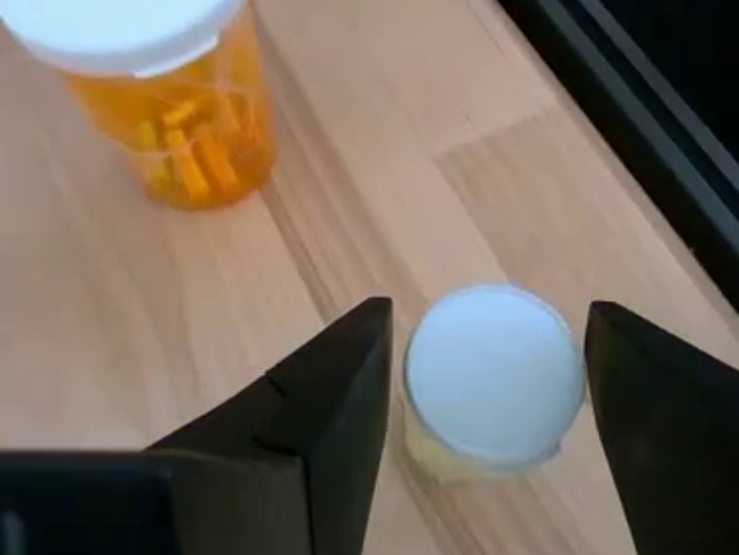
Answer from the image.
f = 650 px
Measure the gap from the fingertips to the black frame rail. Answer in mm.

Around 101 mm, I'd say.

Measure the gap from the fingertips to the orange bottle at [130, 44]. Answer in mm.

Around 82 mm, I'd say.

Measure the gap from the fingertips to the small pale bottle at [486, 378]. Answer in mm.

Around 16 mm, I'd say.

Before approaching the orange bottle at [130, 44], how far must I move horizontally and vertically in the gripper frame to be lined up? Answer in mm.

It's 64 mm left and 46 mm up.

